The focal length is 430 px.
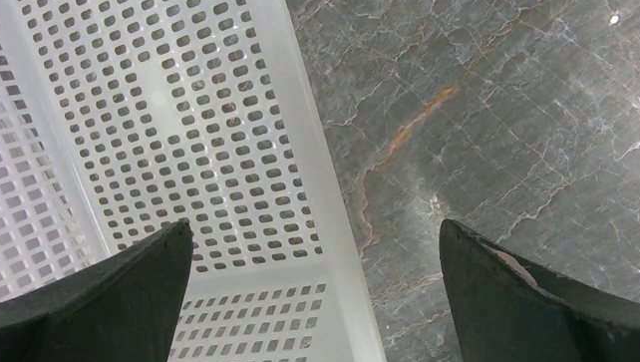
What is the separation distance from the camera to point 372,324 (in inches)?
6.76

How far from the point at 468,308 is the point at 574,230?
157 mm

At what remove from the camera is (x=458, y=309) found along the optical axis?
12.9cm

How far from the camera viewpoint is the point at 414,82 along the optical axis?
24.2cm

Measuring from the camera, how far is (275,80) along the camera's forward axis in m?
0.154

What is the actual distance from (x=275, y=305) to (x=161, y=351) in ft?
0.517

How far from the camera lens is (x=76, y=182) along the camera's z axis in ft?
1.049

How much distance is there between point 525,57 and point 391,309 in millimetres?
174

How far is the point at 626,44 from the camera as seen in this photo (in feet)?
0.685

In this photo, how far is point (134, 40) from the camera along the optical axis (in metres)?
0.279

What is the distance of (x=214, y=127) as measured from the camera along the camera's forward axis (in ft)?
0.934

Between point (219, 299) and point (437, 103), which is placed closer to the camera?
point (437, 103)

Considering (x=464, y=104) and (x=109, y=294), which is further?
(x=464, y=104)

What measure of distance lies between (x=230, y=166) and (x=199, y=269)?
8.6 cm

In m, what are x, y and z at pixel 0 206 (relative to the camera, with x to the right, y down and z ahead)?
(-0.209, 0.017, 0.279)

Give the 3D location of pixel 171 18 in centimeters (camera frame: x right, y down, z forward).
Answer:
(-9.3, -10.2, 26.8)

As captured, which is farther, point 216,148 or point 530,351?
point 216,148

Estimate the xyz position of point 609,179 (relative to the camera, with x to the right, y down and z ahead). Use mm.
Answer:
(154, -1, 228)

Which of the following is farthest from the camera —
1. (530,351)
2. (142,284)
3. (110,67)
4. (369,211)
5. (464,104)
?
(110,67)

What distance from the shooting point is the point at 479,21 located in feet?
0.734

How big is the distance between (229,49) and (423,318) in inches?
8.31

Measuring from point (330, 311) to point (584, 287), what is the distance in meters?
0.175

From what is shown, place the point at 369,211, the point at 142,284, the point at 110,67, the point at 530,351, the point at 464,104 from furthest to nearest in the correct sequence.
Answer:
the point at 110,67, the point at 369,211, the point at 464,104, the point at 142,284, the point at 530,351
